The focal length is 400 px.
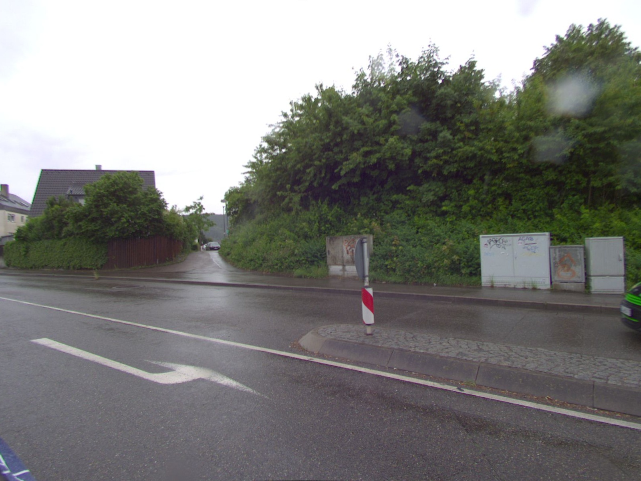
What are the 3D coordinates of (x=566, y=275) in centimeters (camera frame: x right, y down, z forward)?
(666, 92, 1111)

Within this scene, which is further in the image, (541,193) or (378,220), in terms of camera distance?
(378,220)

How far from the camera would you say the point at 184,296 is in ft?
39.3

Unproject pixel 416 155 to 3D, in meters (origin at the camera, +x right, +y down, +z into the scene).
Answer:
(3.85, -3.35, 16.29)

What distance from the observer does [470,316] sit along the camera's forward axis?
12.7 metres

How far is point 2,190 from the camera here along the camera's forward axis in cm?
6187

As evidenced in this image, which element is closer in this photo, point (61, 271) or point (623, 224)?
point (623, 224)

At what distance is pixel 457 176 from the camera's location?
16441 millimetres

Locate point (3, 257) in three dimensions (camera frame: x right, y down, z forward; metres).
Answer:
(-23.78, 1.20, 29.14)

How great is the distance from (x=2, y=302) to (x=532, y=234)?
1541 centimetres

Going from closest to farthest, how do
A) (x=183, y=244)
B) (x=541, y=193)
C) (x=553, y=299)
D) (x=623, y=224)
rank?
1. (x=553, y=299)
2. (x=623, y=224)
3. (x=541, y=193)
4. (x=183, y=244)

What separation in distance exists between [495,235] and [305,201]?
11888 mm

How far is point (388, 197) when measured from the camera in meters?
16.8

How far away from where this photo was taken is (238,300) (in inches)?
427

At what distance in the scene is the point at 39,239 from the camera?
25747 mm

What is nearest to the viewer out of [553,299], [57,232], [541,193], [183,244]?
[553,299]

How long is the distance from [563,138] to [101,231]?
21.9 m

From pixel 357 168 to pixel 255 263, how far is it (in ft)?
21.0

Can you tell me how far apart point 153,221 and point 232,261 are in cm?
537

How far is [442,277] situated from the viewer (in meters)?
13.0

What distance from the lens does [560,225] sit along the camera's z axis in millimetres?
13443

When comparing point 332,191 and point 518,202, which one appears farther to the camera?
point 332,191

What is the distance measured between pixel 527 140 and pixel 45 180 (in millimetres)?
40346
